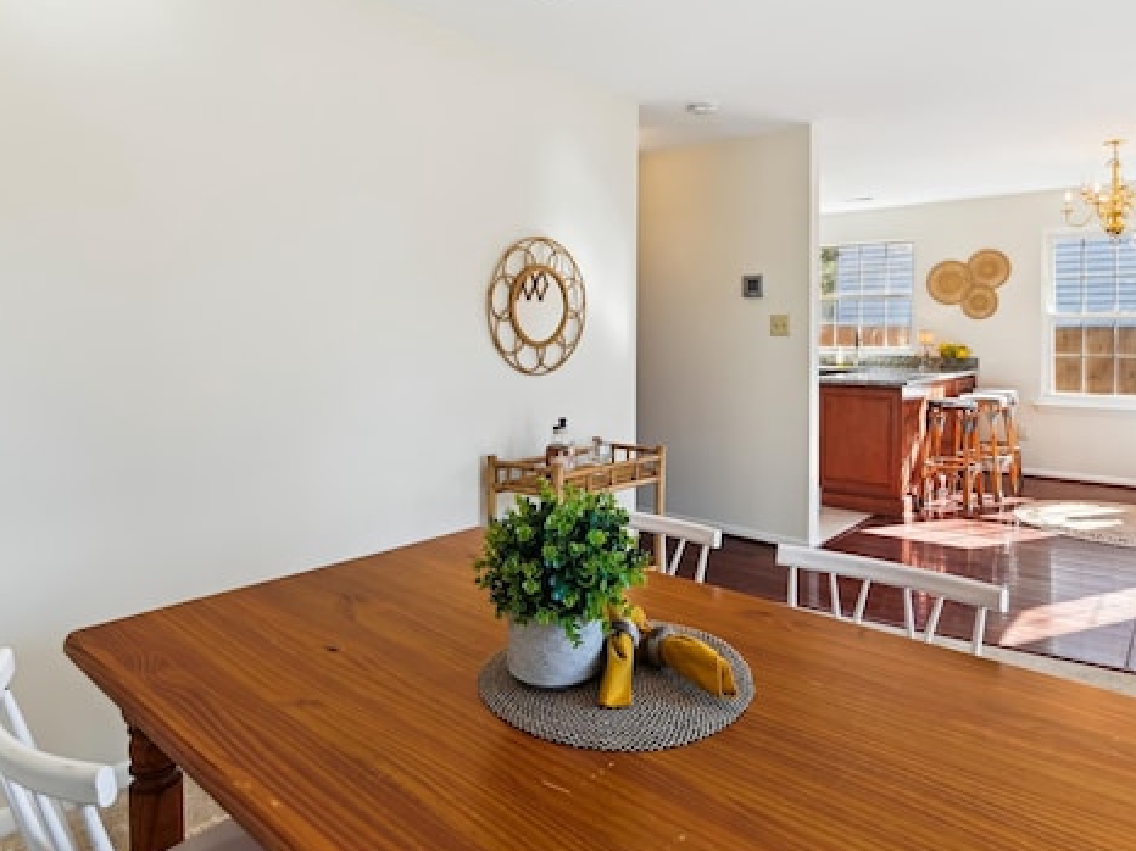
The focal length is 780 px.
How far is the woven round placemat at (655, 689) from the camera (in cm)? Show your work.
Opposite edges: (491, 711), (750, 668)
Actual size ≈ 37.0 cm
Size in pixels = √((750 − 491)² + (711 − 668)²) = 263 px
Depth = focal length × actual size ÷ size in pixels = 780 × 37.0 ÷ 263 = 109.7 cm
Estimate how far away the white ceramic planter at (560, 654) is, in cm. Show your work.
Opposite edges: (504, 655), (603, 653)
Actual size ≈ 14.6 cm
Size in pixels = √((603 − 504)² + (655 − 653)²) = 99 px
Depth = focal length × actual size ÷ size in pixels = 780 × 14.6 ÷ 99 = 115.0 cm
